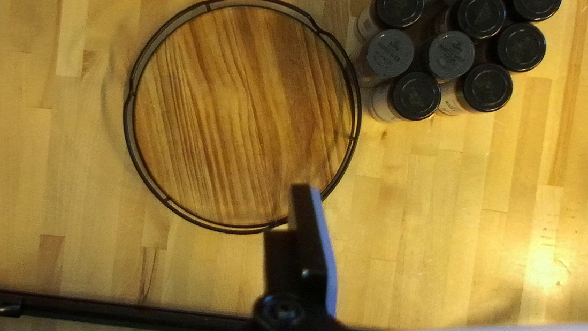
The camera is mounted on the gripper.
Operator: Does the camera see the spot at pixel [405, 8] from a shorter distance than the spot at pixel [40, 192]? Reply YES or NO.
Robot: YES
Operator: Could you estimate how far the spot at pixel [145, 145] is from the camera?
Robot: 57.8 centimeters
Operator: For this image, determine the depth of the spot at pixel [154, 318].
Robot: 59.6 centimeters
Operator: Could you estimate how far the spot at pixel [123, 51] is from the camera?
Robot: 59.5 centimeters
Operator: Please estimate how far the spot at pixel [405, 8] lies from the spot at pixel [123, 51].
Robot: 29.7 centimeters
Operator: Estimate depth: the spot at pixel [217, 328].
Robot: 60.2 centimeters
